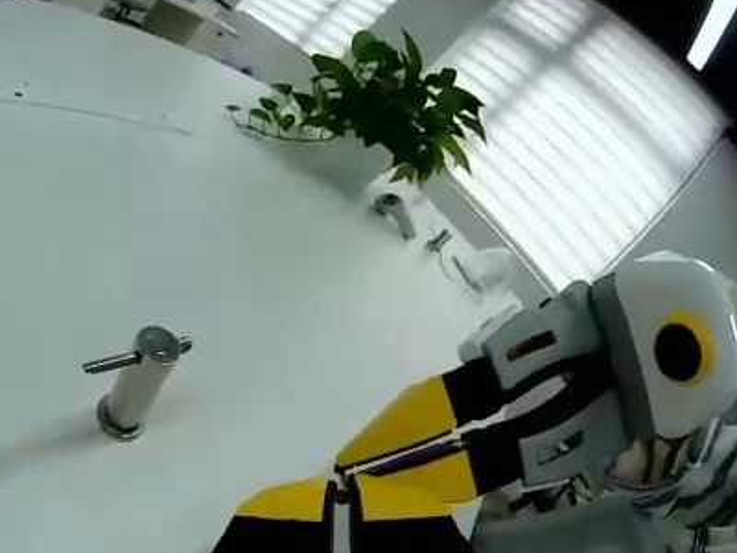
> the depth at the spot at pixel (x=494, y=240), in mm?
approx. 2260 mm
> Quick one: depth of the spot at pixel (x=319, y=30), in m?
approx. 2.805 m
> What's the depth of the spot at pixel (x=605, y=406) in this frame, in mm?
approx. 144 mm
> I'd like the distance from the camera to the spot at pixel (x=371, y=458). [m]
approx. 0.129 m
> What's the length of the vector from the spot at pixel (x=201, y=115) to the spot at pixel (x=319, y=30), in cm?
approx. 289.5 cm
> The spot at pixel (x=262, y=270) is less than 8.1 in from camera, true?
no
